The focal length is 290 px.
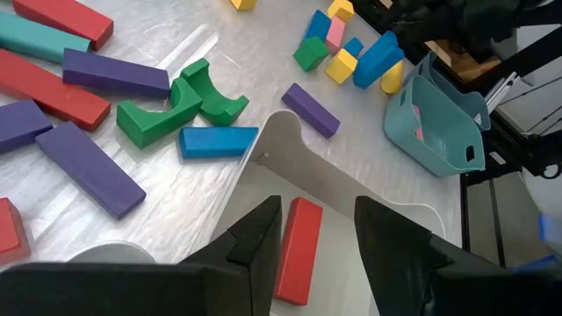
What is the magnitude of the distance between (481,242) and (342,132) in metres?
2.052

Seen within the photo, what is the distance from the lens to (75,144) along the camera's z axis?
7.78 inches

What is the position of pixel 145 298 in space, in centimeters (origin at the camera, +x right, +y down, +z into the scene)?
(-1.8, 1.7, 3.6)

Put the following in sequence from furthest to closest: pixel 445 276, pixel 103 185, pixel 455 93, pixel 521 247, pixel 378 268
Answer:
pixel 521 247
pixel 455 93
pixel 103 185
pixel 378 268
pixel 445 276

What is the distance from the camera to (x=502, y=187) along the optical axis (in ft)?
7.806

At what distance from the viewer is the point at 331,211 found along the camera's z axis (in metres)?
0.305

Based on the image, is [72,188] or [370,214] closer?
[370,214]

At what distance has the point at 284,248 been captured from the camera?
0.249 m

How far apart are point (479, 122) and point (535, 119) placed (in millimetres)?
3021

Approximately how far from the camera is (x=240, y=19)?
361 millimetres

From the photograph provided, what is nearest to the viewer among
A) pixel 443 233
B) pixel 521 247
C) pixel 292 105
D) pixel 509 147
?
pixel 443 233

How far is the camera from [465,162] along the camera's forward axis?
429 mm

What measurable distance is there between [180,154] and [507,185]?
297.7cm

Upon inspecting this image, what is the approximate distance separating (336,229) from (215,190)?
0.134m

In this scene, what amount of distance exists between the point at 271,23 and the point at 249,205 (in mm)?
265

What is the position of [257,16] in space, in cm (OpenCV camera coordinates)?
(-3.4, -19.5, 38.0)

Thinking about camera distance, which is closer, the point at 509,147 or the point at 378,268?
the point at 378,268

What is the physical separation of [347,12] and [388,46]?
0.126 meters

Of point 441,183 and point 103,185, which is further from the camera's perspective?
point 441,183

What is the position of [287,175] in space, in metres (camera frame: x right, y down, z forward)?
(0.004, 0.014, 0.285)

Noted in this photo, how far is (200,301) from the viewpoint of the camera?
3.6 cm

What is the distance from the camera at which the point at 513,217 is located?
2253 millimetres

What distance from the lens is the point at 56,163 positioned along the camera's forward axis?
0.192 m
